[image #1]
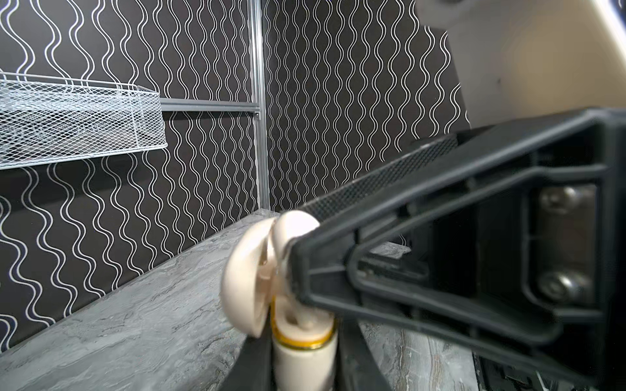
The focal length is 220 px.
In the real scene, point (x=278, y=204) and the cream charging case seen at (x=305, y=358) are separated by 94 centimetres, point to point.
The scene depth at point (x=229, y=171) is 82 centimetres.
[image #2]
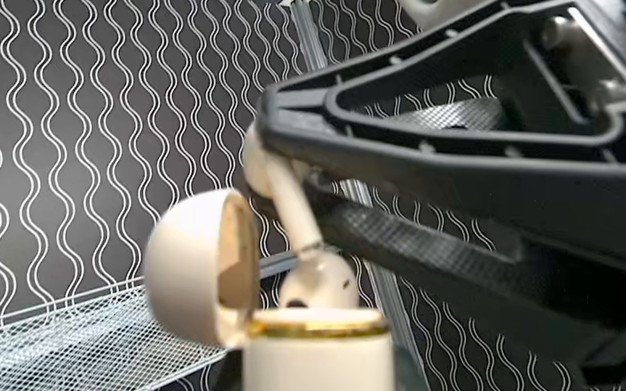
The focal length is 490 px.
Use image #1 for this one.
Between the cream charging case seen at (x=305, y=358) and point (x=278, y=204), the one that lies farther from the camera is point (x=278, y=204).
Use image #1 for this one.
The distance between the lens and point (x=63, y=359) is 36 centimetres.
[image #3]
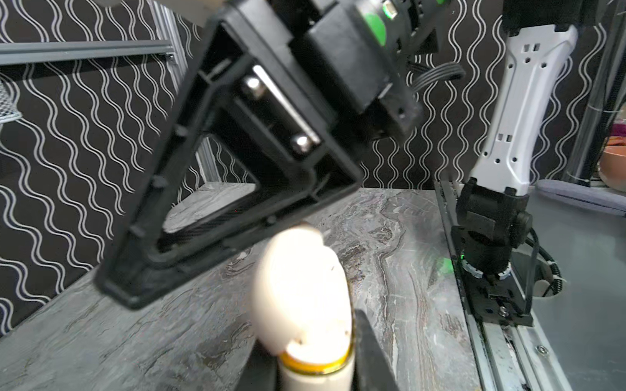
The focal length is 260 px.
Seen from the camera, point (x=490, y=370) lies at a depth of 31 centimetres.
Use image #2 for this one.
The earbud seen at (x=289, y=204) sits 10 centimetres from the camera.
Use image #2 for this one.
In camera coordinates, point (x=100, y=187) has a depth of 76 centimetres.
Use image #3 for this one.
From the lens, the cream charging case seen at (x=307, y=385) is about 7 centimetres away.
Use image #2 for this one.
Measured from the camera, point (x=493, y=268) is 11 centimetres away.
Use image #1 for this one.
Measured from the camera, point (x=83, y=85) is 45 centimetres away.
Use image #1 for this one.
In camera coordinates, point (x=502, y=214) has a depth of 6 centimetres.
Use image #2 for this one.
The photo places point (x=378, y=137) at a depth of 9 centimetres.
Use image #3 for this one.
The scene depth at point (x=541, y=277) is 41 centimetres.
